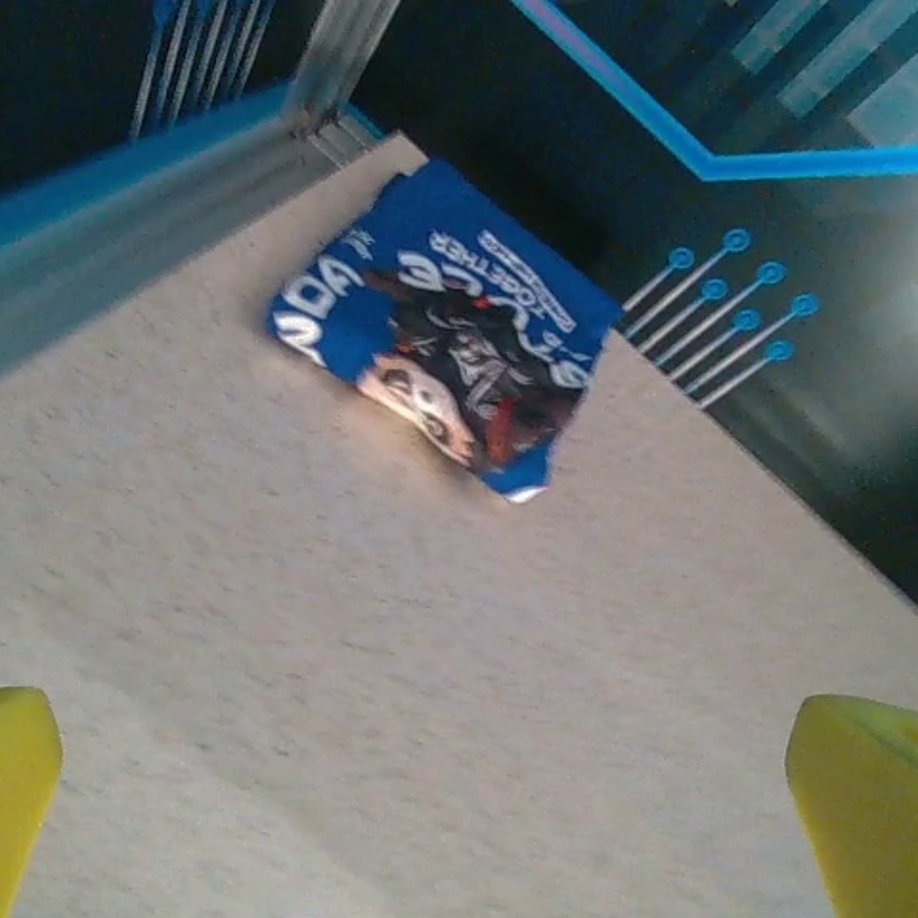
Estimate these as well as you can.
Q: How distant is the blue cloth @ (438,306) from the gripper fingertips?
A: 16.0 inches
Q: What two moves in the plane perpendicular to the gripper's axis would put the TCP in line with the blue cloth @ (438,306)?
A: right by 0.4 inches / down by 2.3 inches
